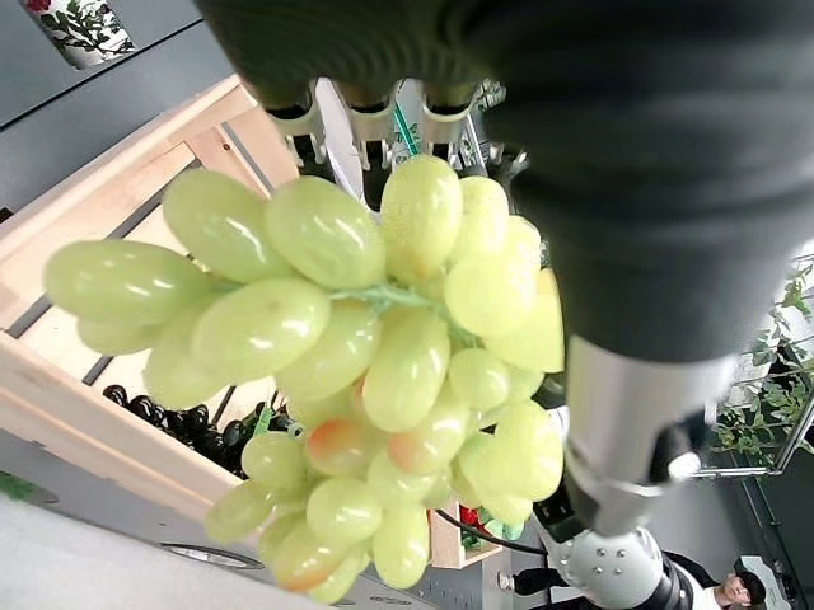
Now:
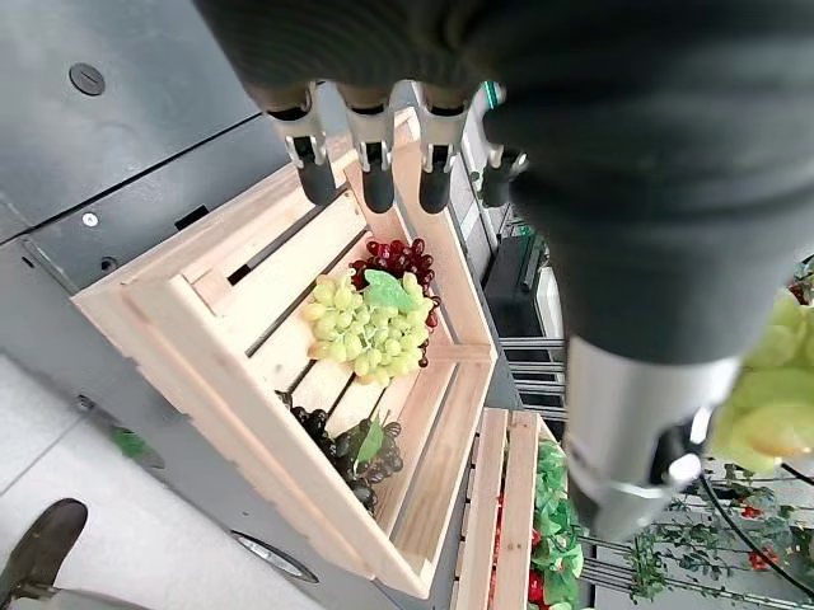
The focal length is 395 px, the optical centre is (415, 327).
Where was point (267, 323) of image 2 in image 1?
hidden
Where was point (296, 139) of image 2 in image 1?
on the gripper
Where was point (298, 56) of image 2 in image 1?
on the gripper
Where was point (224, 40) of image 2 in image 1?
on the gripper
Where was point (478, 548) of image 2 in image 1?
hidden
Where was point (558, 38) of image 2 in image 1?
on the gripper
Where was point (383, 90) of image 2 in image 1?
on the gripper
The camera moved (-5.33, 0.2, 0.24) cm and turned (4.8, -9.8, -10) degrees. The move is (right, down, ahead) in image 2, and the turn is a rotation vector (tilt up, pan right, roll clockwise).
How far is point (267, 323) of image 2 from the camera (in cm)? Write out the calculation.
In image 1: hidden, so can't triangulate
Estimated depth: about 35.3 cm
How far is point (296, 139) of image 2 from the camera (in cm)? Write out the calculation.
In image 1: it moves with the camera, so can't triangulate
Estimated depth: about 13.4 cm
